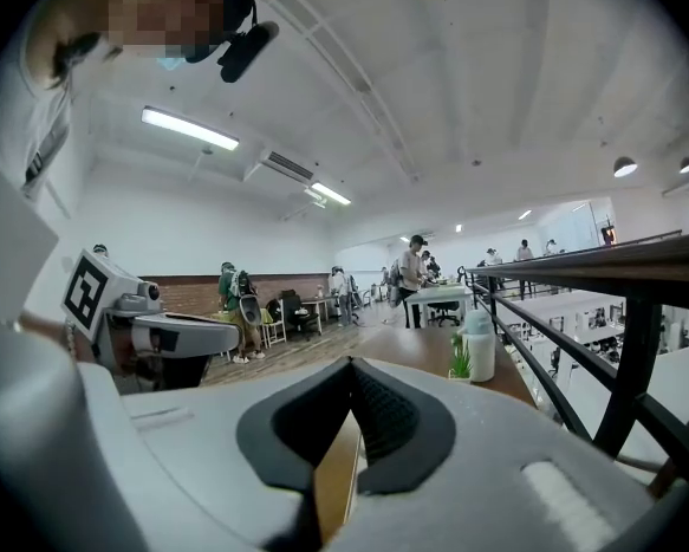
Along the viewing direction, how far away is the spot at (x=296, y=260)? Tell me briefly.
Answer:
Approximately 13.8 feet.
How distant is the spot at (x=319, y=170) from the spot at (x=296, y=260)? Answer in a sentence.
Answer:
I get 6.9 feet.
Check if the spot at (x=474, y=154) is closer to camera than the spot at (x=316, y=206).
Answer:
Yes.
